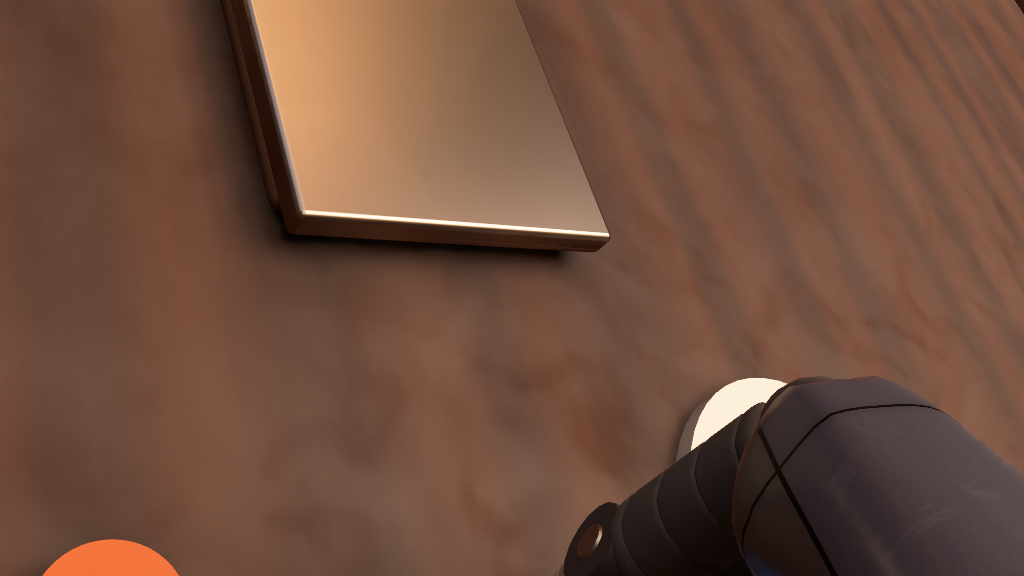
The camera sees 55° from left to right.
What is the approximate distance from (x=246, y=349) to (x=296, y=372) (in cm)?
1.2

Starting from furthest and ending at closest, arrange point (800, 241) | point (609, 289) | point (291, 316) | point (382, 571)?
point (800, 241)
point (609, 289)
point (291, 316)
point (382, 571)

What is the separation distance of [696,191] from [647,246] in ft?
0.153

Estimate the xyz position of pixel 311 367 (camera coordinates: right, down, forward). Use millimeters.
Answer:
(-45, 18, 222)

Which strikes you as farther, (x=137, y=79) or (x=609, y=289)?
(x=609, y=289)

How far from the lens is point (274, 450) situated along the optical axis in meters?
0.207

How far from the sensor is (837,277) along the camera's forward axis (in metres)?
0.381

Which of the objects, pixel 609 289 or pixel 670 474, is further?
pixel 609 289

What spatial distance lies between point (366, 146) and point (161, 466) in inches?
3.77

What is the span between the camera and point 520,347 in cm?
26.3

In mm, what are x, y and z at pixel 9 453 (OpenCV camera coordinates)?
(-90, 30, 177)

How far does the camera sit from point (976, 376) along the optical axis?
0.404 m

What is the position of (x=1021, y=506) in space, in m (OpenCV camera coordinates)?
(0.052, 0.022, 0.100)

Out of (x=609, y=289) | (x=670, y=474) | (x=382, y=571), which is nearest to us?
(x=670, y=474)

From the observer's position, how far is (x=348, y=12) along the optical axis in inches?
10.67

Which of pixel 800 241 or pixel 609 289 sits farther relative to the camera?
pixel 800 241

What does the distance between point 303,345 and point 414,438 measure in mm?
33

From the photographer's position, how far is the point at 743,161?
38.6 cm

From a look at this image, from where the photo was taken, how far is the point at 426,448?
0.229 m

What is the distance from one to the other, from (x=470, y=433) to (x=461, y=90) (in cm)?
10.1

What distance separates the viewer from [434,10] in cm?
29.4

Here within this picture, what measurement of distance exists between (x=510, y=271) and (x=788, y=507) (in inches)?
6.55

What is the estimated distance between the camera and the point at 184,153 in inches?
9.19
